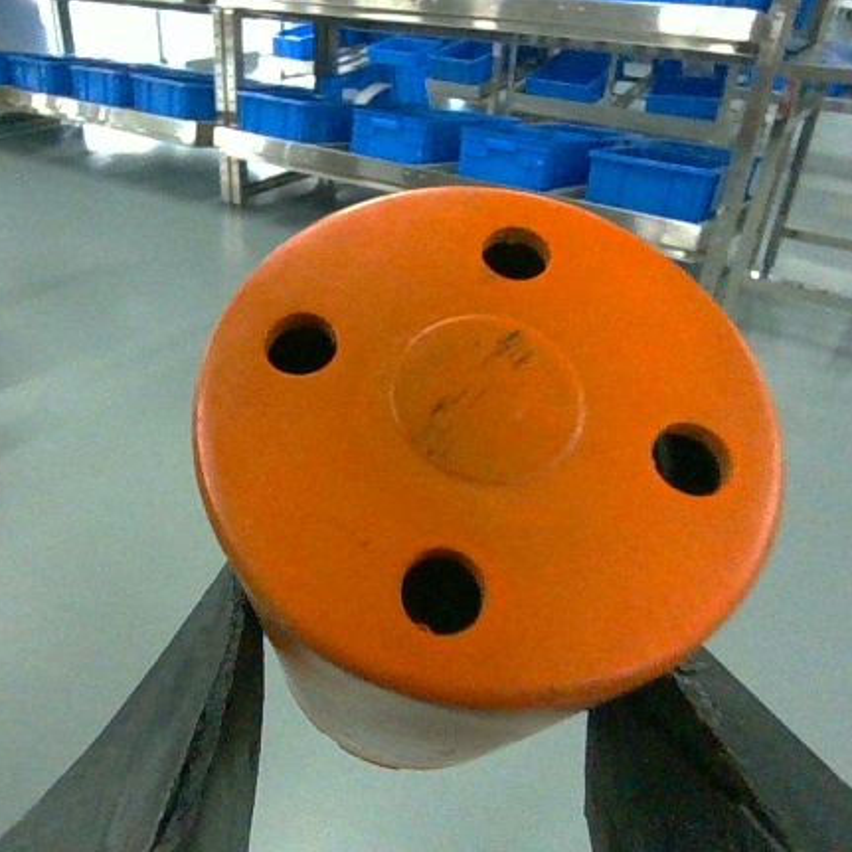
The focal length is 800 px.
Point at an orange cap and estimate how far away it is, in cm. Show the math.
Position in the image: (485, 467)
Edges: (196, 448), (779, 448)
Span in the image = 779 − 196 = 583 px
Physical span ≈ 4.7 cm
Depth = focal length × physical span ÷ span in the image = 800 × 4.7 ÷ 583 = 6.4 cm
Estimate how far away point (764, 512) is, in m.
0.062
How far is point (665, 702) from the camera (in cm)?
7.9
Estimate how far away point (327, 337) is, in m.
0.069
